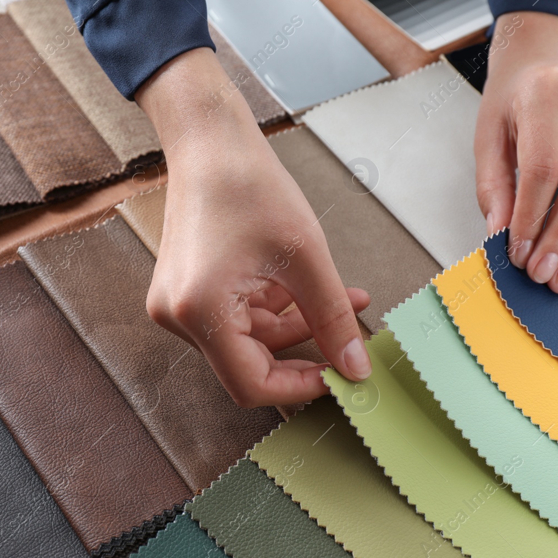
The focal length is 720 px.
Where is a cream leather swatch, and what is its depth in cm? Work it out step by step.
Pixel: (414, 153)
Opposite edges: (372, 88), (472, 249)
Size in the image = √((472 − 372)² + (249 − 88)²) = 190 px
True size ≈ 10.4 cm
Depth = focal length × true size ÷ size in the image = 720 × 10.4 ÷ 190 = 39.4 cm
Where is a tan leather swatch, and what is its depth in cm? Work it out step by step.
Pixel: (145, 349)
Opposite edges: (61, 238), (230, 463)
Size in the image = √((230 − 61)² + (463 − 238)²) = 281 px
True size ≈ 12.5 cm
Depth = focal length × true size ÷ size in the image = 720 × 12.5 ÷ 281 = 32.0 cm
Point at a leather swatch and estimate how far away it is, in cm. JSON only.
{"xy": [57, 404], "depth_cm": 30.8}
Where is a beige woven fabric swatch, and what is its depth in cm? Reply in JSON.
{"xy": [27, 104], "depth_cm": 40.2}
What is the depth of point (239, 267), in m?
0.28
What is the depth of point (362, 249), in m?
0.36
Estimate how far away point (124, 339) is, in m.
0.32
